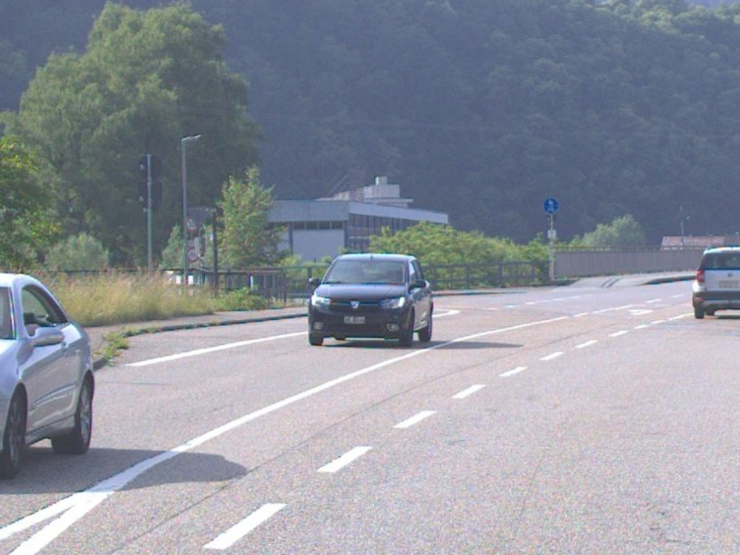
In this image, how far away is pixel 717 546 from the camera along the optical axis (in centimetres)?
1553

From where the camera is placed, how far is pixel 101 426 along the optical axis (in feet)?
80.7

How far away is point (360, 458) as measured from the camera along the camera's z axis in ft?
70.4

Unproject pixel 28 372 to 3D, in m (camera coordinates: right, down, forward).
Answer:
(-2.36, 0.65, 21.40)

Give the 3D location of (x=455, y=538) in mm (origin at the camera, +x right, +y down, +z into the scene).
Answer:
(437, 1319, 15652)

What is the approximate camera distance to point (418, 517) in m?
16.8

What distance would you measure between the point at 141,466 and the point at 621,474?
3168mm

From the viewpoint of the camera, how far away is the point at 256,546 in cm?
1509

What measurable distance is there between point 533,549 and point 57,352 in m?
7.18

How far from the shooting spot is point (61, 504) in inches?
688

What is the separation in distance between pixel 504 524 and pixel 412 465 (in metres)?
4.52

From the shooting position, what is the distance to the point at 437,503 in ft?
58.6

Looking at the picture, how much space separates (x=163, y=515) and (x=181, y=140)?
168 feet

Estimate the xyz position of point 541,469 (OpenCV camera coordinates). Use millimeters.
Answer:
(1145, 1278, 20637)

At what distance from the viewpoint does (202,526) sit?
52.9 feet

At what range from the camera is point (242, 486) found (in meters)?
18.8
